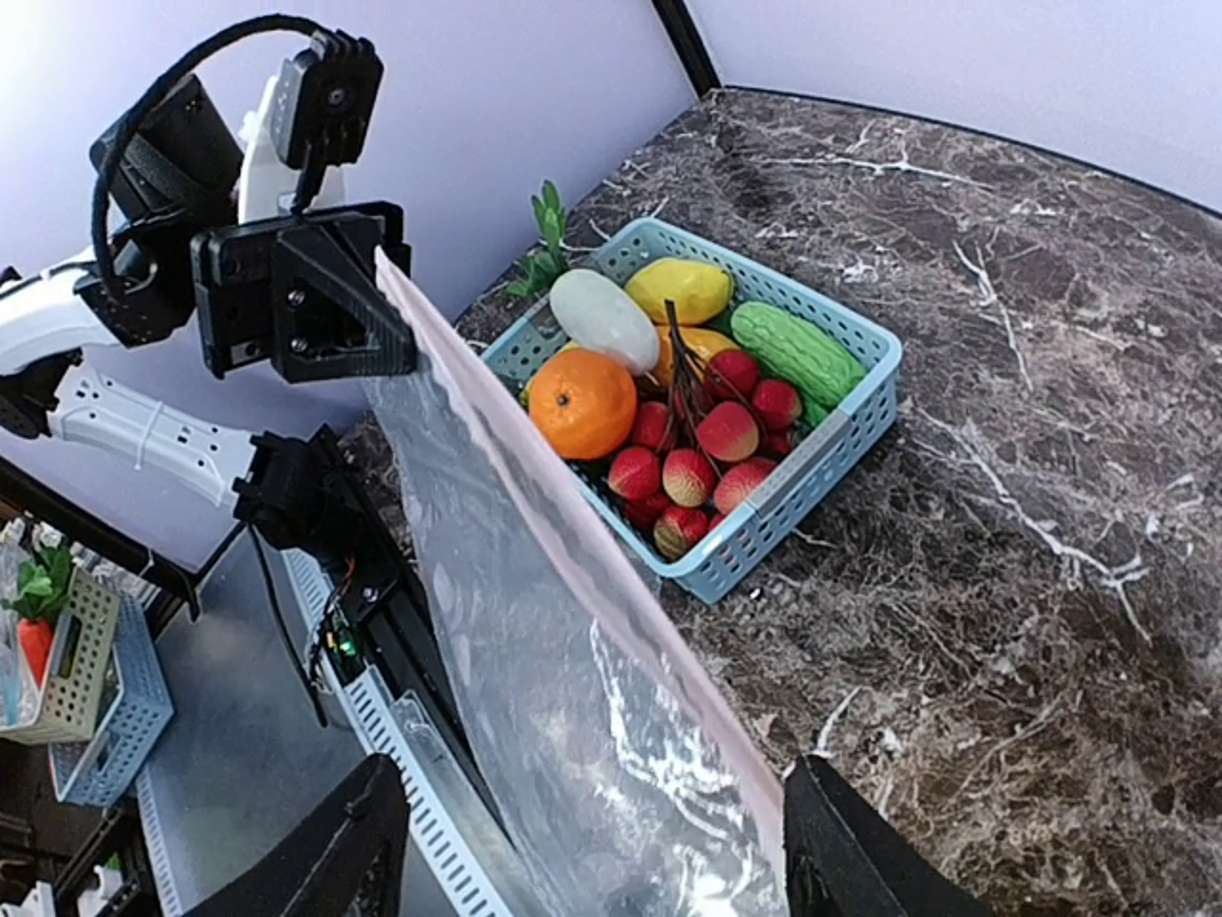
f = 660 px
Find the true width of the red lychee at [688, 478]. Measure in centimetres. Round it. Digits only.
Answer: 4
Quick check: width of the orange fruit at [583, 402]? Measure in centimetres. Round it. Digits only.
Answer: 7
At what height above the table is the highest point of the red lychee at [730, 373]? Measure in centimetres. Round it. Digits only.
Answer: 7
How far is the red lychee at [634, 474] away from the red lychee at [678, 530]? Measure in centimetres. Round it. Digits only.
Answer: 5
